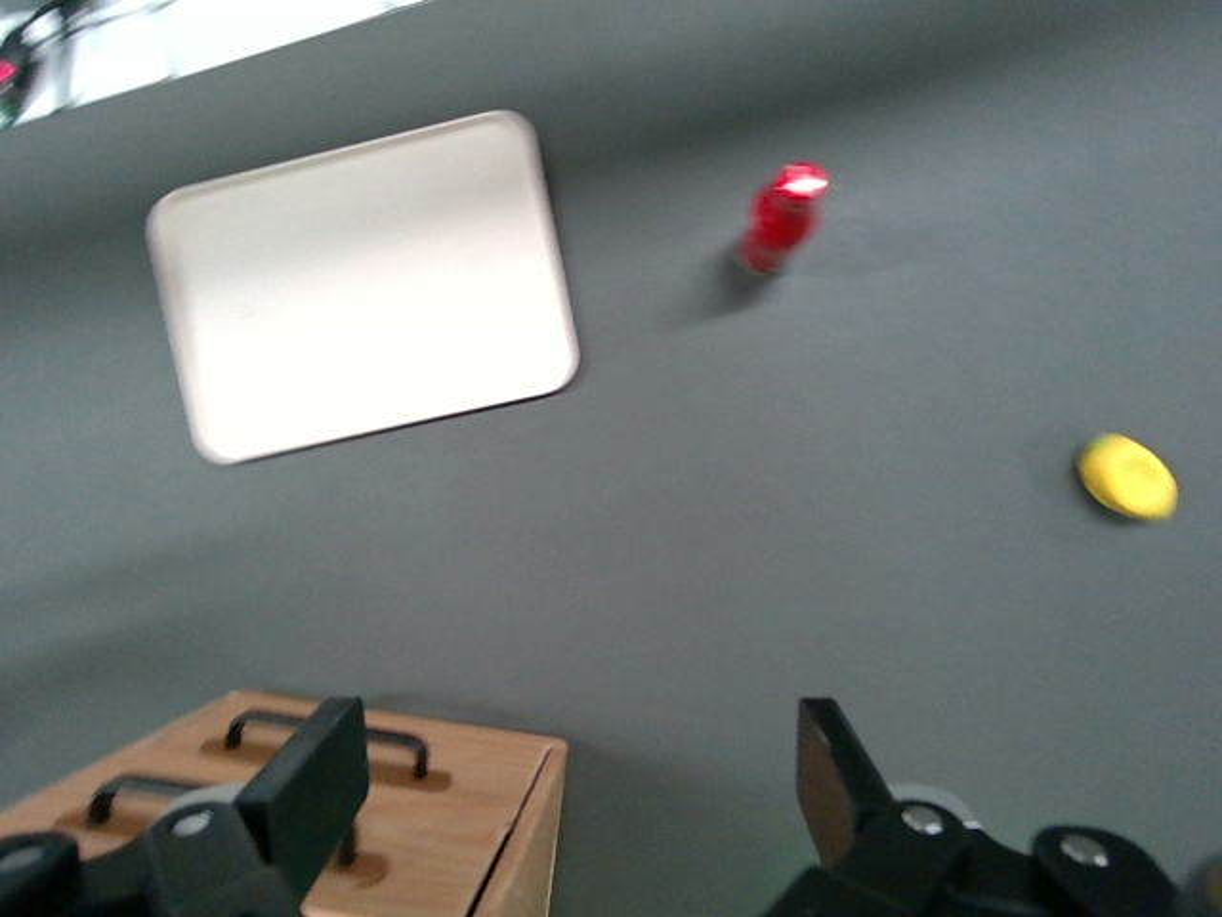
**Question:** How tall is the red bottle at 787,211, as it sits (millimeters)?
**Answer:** 192 mm

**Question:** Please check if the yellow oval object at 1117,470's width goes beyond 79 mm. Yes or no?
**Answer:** no

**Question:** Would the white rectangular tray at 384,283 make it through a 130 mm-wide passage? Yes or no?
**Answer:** no

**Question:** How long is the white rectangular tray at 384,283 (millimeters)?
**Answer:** 393 mm

